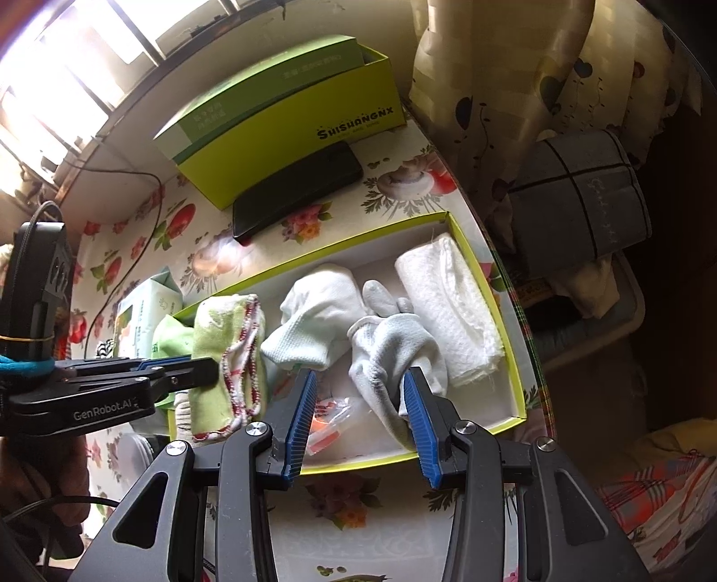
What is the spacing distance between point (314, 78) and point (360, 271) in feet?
0.697

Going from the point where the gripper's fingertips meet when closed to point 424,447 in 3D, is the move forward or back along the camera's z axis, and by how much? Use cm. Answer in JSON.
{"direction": "back", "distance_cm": 5.0}

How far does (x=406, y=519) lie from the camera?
15.1 cm

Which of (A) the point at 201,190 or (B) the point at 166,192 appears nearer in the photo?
(A) the point at 201,190

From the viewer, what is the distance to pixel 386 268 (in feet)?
0.718

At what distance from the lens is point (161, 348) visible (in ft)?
0.672

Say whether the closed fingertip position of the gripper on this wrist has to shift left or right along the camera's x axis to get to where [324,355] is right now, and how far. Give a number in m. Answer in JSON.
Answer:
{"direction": "left", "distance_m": 0.023}

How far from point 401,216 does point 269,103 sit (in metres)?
0.189

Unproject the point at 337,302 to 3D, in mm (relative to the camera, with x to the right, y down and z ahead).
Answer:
(-14, -1, 187)

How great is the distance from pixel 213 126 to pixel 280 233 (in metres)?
0.150

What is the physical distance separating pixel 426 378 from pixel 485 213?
32.3cm

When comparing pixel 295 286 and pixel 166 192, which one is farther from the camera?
pixel 166 192

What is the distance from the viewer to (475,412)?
16.0 cm

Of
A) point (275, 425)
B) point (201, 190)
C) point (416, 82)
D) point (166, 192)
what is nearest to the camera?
point (275, 425)

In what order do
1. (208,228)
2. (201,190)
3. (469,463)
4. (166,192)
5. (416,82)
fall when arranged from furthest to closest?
(166,192)
(208,228)
(201,190)
(416,82)
(469,463)

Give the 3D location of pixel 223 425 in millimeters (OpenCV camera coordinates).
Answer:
(-86, 78, 149)

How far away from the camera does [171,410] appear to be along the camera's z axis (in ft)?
0.665

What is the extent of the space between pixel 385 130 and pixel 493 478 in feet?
1.169

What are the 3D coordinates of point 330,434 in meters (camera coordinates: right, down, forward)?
(-0.017, 0.082, 0.159)

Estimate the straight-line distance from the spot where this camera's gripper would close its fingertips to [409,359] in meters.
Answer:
0.030

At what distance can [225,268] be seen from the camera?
285mm

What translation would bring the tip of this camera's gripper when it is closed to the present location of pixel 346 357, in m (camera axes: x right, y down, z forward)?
(-0.010, 0.003, 0.071)

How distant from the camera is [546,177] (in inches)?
13.77

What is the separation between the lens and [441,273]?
180 mm

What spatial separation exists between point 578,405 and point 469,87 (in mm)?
636

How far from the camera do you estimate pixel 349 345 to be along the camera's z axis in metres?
0.195

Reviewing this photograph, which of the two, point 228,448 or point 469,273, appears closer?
point 228,448
